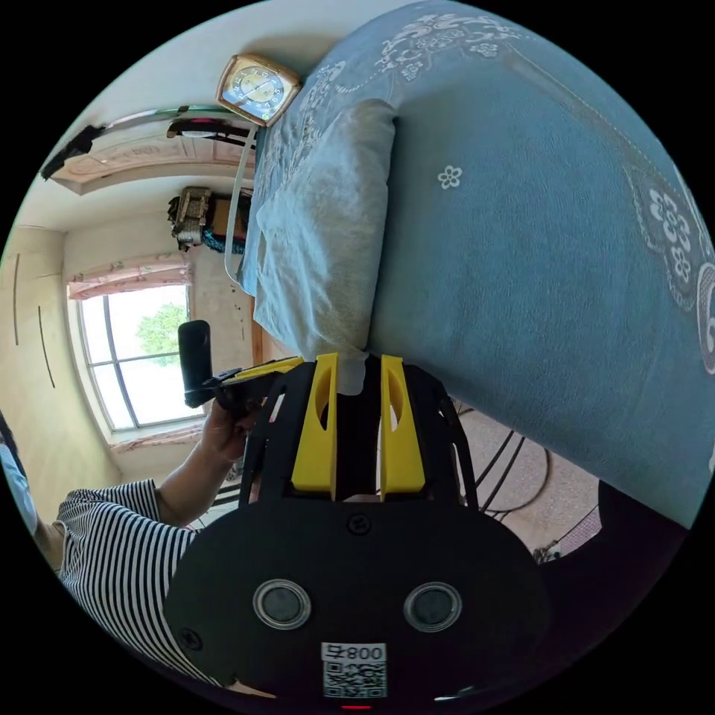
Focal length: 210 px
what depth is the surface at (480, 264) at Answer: 12.9cm.
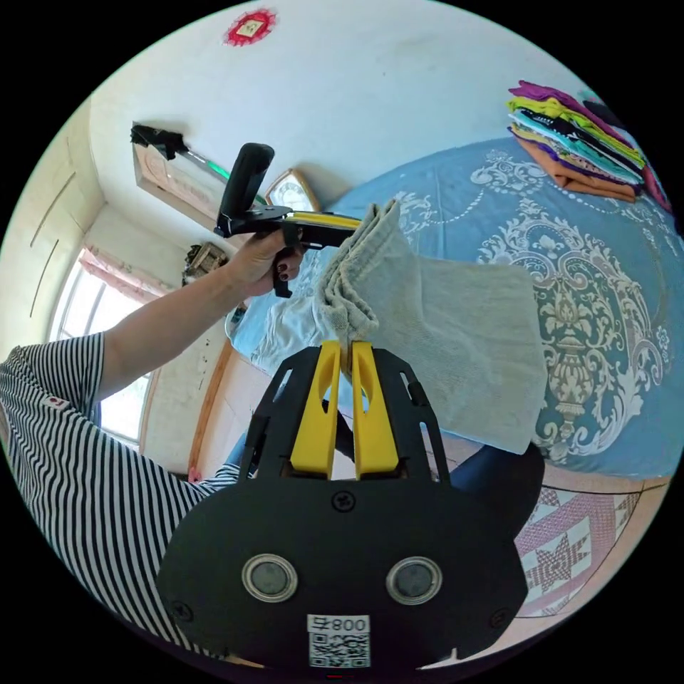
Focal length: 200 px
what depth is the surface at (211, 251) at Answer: 255.0cm.
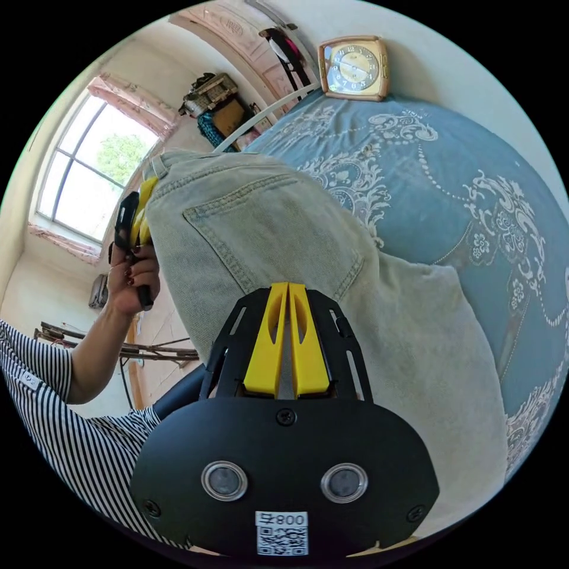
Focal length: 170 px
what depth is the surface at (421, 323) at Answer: 23.2cm.
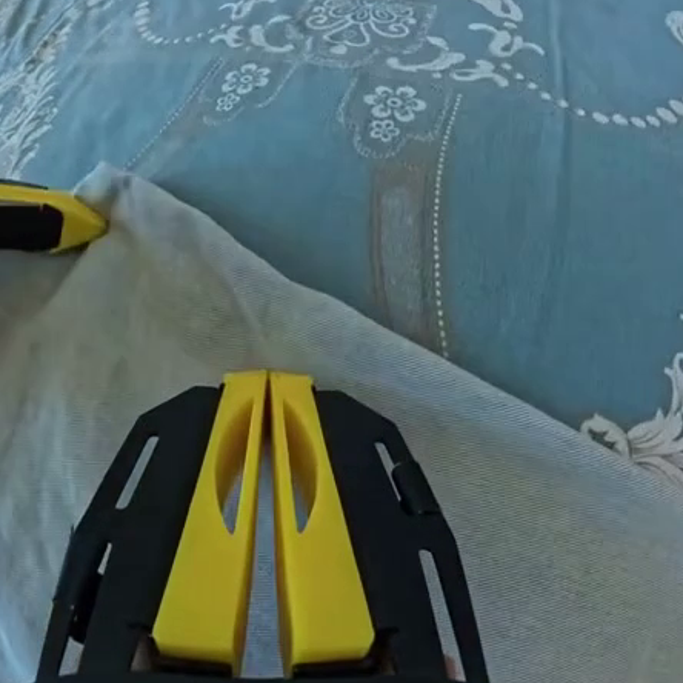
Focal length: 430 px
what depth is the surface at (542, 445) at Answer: 21.4cm.
